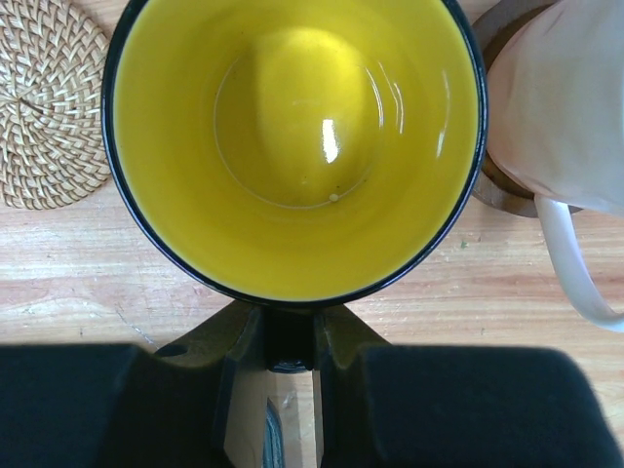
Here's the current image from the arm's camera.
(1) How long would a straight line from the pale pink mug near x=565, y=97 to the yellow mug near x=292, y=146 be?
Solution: 8.8 cm
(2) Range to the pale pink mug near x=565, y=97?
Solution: 11.4 cm
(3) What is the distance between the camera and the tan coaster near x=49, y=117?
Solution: 17.3 cm
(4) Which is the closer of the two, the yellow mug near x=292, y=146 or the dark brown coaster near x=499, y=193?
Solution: the yellow mug
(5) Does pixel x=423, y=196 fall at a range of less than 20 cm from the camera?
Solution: yes
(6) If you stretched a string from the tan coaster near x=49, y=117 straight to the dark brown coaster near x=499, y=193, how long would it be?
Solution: 21.9 cm
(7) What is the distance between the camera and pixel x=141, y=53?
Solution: 8.8 cm
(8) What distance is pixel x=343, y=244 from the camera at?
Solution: 11.1 cm
